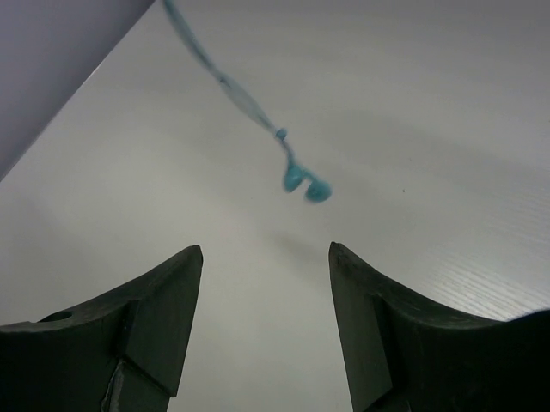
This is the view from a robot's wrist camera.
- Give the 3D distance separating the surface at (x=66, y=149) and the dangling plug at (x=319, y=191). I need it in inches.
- Roughly 16.3 inches.
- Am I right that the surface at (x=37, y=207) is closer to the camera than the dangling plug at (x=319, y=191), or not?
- No.
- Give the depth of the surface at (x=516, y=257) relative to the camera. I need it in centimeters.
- Looks like 25.2 centimeters.
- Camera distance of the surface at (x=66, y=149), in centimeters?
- Around 51.6 centimeters.
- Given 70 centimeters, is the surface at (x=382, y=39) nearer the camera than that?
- Yes.
